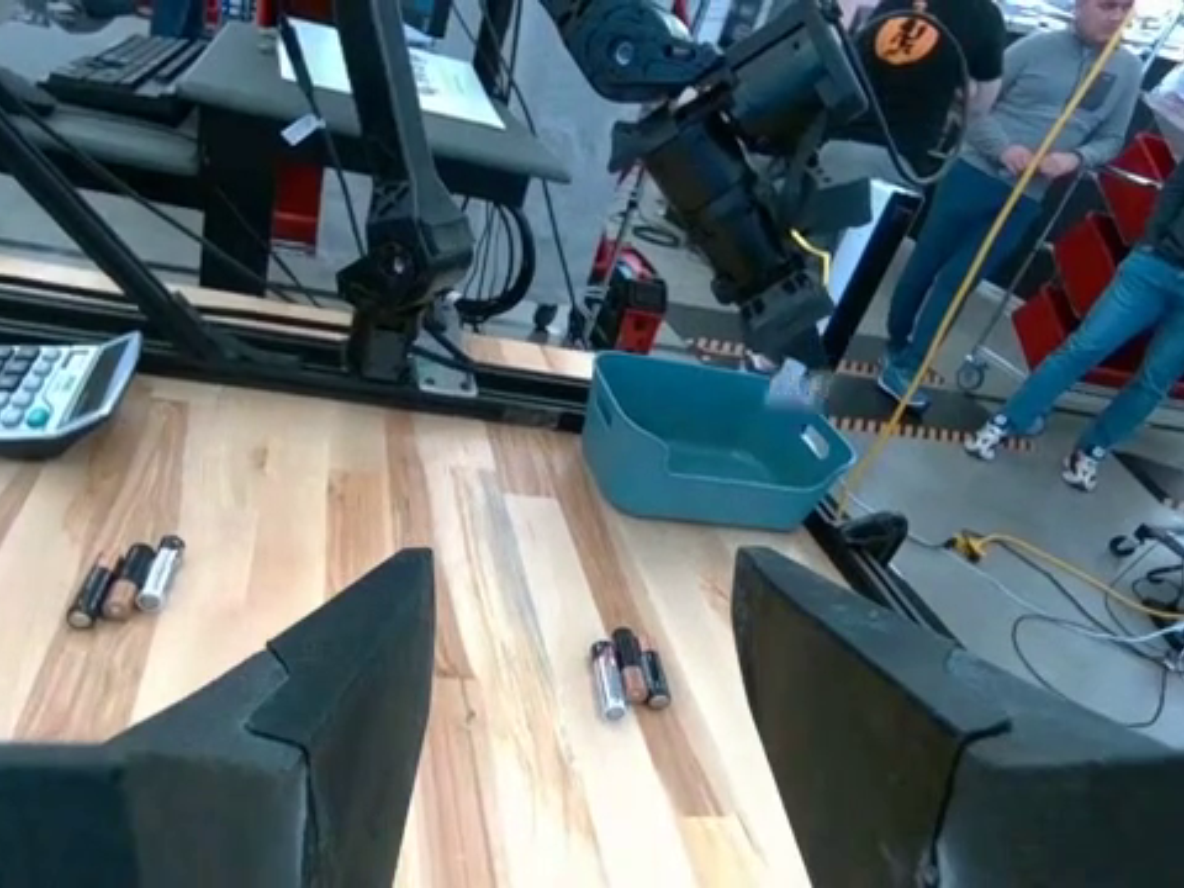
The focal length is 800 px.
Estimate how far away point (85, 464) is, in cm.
51.2
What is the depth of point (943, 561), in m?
2.43
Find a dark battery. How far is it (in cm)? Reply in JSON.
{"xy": [85, 612], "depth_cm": 40.1}
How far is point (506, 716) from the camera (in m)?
0.43
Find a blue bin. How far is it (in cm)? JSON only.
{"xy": [704, 455], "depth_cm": 73.7}
